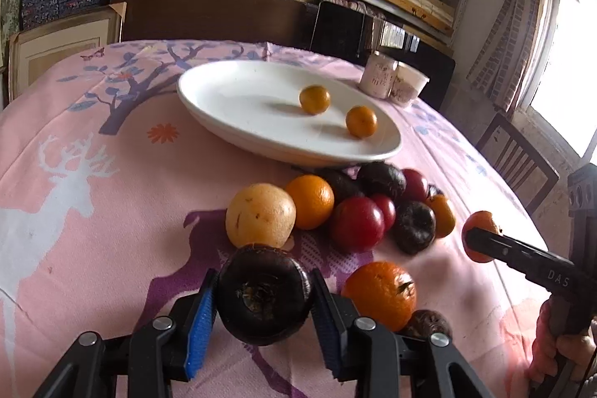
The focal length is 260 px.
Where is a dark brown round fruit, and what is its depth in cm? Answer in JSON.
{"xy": [264, 299], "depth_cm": 10.0}
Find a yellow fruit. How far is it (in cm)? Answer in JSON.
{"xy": [260, 221], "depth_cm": 13.7}
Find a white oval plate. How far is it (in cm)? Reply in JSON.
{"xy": [241, 114], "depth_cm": 26.1}
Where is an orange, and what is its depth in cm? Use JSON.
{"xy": [380, 297], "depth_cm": 11.5}
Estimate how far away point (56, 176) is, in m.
0.16
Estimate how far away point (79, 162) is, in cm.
17.8
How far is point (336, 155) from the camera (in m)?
0.17
